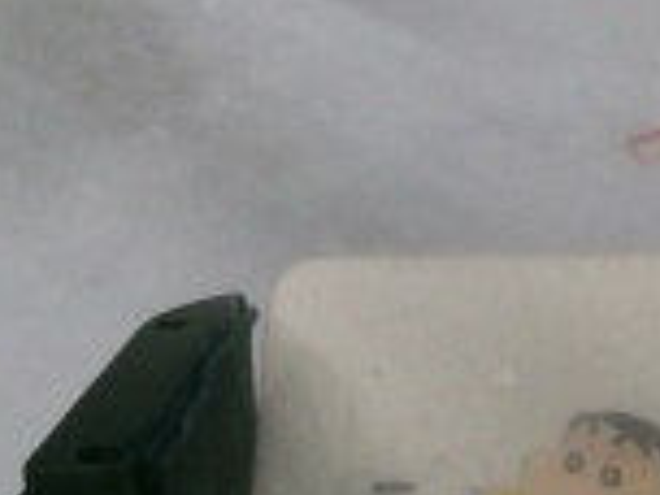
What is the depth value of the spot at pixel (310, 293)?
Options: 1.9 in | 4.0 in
4.0 in

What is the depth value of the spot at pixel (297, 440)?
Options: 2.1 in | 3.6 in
3.6 in

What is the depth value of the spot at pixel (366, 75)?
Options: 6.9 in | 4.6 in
6.9 in

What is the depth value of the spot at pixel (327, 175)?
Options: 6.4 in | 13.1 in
6.4 in

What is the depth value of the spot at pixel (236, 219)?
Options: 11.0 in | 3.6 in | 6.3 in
6.3 in

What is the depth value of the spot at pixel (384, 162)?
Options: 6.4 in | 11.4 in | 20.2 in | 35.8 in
6.4 in

